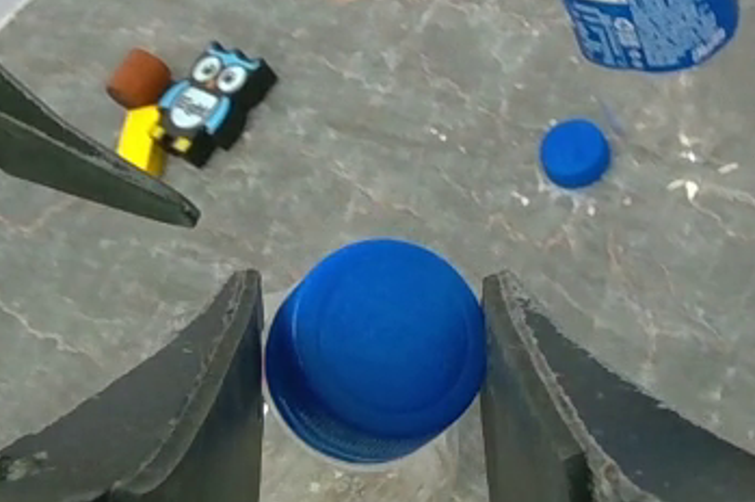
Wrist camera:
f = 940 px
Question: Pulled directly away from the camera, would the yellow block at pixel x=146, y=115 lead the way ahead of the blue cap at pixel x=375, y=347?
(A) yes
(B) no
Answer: (A)

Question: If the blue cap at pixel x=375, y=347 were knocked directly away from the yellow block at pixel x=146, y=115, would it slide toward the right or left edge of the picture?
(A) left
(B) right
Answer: (B)

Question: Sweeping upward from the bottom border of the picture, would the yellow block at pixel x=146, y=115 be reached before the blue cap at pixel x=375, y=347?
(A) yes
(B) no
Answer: (B)

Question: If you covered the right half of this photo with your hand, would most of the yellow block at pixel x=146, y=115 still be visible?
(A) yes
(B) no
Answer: (A)

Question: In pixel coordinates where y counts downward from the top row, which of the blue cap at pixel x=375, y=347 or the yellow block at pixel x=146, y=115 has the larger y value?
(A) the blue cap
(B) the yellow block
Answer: (A)

